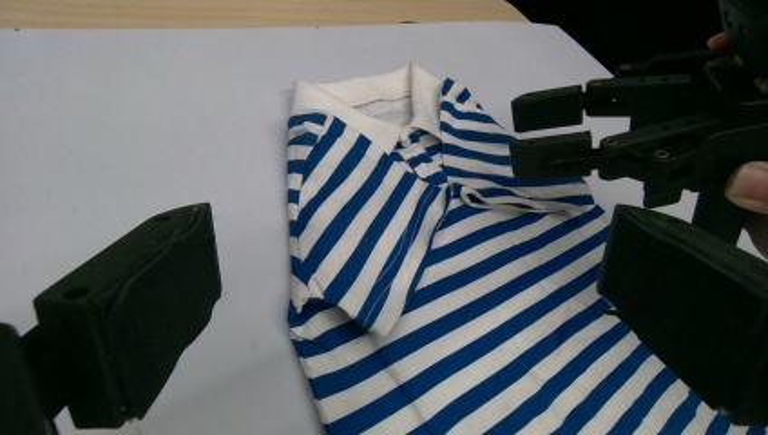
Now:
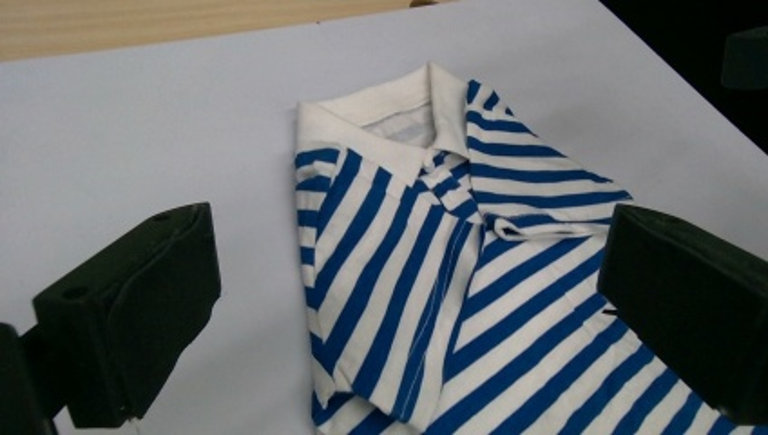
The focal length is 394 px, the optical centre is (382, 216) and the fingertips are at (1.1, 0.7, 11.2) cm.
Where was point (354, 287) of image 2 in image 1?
[332, 220]
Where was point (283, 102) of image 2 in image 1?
[281, 84]
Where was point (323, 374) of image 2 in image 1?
[299, 285]
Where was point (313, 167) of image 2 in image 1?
[303, 126]
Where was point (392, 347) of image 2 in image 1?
[362, 271]
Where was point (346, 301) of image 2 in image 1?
[324, 230]
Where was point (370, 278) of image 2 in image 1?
[347, 216]
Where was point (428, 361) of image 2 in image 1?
[393, 288]
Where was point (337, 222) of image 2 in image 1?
[321, 170]
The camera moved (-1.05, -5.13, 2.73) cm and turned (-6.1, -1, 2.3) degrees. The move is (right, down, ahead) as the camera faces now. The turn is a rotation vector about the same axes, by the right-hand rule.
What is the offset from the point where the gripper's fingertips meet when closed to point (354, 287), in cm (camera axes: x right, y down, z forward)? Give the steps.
Same point in image 1: (332, 220)
Lens distortion: small
With the camera's turn undone = (332, 220) rotated by (6.1, 1, -2.3) degrees = (338, 180)
Parallax in y = 180 - 287 = -107 px
Pixels from centre = 180 - 216 = -36 px
Depth = (focal length · move down - pixels from centre · move ahead) / parallax = (394 · (-5.13) - (-36) · 2.73) / (-107) = (-2021.22 - (-98.28)) / (-107) = -1922.94 / (-107) = 18.0 cm
Right of the camera = (x - centre x) · depth / focal length = (354 - 382) · 18.0 / 394 = -1.3 cm
Down from the camera = (y - centre y) · depth / focal length = (287 - 216) · 18.0 / 394 = 3.2 cm
Offset = (right, down, depth) - fingertips = (-1.3, 3.2, 18.0) - (1.1, 0.7, 11.2) = (-2.4, 2.5, 6.8) cm
Is that point where the fingertips would close? no
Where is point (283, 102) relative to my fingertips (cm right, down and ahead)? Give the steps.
Same point in image 1: (281, 84)
Lens distortion: small
With the camera's turn undone = (281, 84) rotated by (6.1, 1, -2.3) degrees = (278, 40)
Parallax in y = 40 - 102 = -62 px
Pixels from centre = 40 - 216 = -176 px
Depth = (focal length · move down - pixels from centre · move ahead) / parallax = (394 · (-5.13) - (-176) · 2.73) / (-62) = (-2021.22 - (-480.48)) / (-62) = -1540.74 / (-62) = 24.9 cm
Right of the camera = (x - centre x) · depth / focal length = (283 - 382) · 24.9 / 394 = -6.3 cm
Down from the camera = (y - centre y) · depth / focal length = (102 - 216) · 24.9 / 394 = -7.2 cm
Offset = (right, down, depth) - fingertips = (-6.3, -7.2, 24.9) - (1.1, 0.7, 11.2) = (-7.4, -7.9, 13.7) cm
Is that point where the fingertips would close? no
